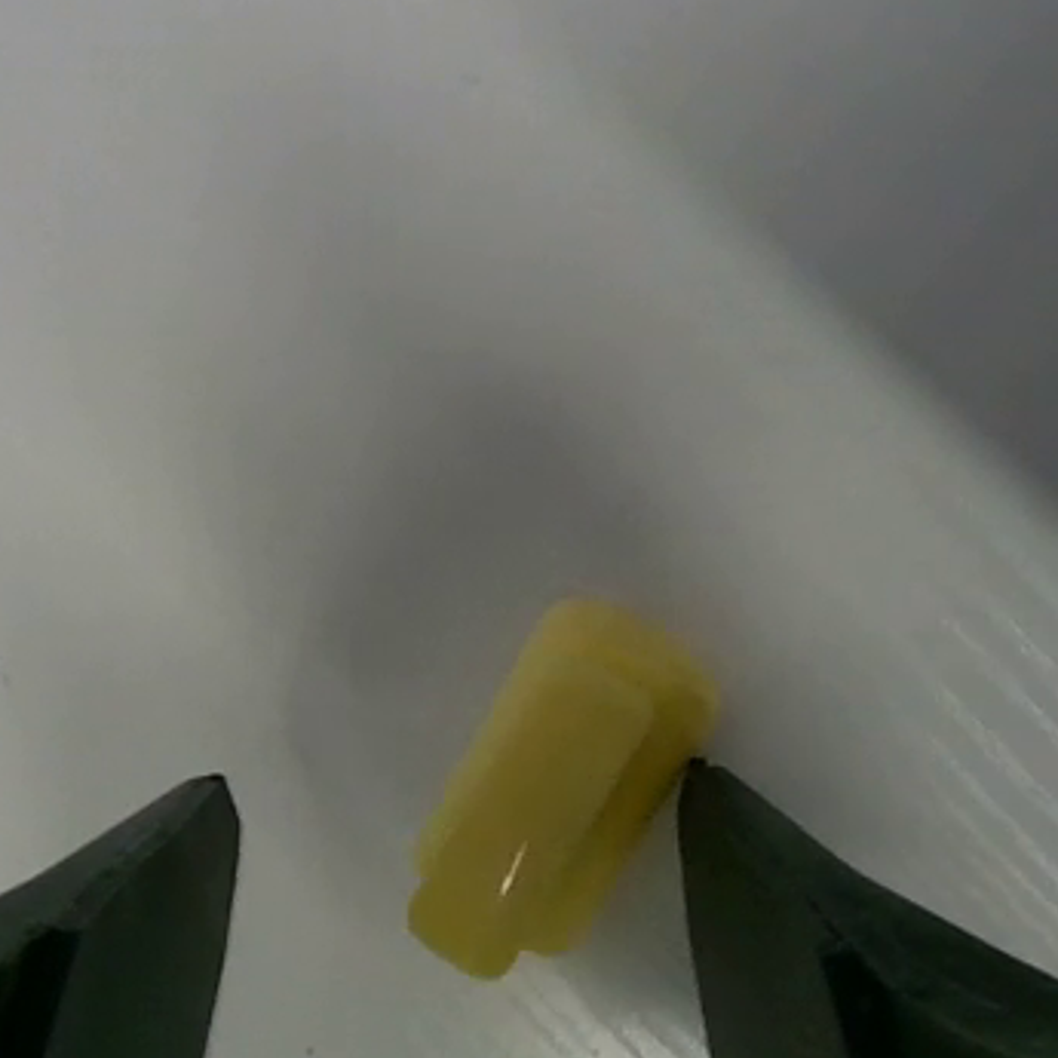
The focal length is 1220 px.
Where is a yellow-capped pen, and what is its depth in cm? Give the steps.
Location: (605, 706)
Edge pixels: (454, 960), (653, 629)
Size in the image = √((653 - 454)² + (960 - 629)²) = 386 px
Real size ≈ 4.6 cm
Distance = focal length · real size / size in the image = 1220 · 4.6 / 386 = 14.5 cm
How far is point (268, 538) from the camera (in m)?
0.164
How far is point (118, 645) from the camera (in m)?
0.174
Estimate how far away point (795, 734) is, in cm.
14.6
